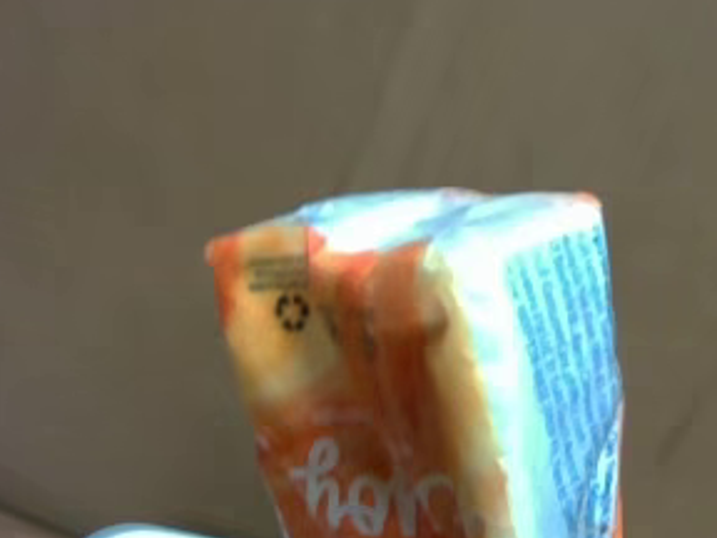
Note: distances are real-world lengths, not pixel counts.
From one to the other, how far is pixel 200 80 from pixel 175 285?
7.8 cm

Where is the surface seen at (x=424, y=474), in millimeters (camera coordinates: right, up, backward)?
(7, -22, -88)

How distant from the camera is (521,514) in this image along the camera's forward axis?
0.268 ft

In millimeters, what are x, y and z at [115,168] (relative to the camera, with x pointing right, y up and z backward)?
(-77, 33, -288)

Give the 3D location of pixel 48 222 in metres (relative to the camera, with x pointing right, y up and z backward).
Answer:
(-0.105, 0.015, -0.309)

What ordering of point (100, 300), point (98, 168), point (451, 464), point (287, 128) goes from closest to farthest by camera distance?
point (451, 464) → point (287, 128) → point (98, 168) → point (100, 300)

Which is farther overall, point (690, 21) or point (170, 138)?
point (170, 138)

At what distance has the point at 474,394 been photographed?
8.0 centimetres

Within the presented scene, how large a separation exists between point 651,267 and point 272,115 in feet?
0.41

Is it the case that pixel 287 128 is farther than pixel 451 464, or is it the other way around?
pixel 287 128

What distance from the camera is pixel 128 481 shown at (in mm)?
368

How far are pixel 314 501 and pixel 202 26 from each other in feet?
0.62

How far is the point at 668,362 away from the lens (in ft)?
0.84

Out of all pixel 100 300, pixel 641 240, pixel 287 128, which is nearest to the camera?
pixel 641 240

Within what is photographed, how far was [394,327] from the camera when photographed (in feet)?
0.27

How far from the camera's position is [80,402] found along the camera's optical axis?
13.84 inches

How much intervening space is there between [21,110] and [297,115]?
94mm

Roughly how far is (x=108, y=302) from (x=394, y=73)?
14.6cm

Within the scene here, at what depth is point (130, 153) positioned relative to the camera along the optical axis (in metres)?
0.28

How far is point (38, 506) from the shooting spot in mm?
393

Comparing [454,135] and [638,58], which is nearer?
[638,58]

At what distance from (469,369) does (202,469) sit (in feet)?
0.95

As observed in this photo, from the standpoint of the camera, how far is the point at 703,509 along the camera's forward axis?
28.2 centimetres
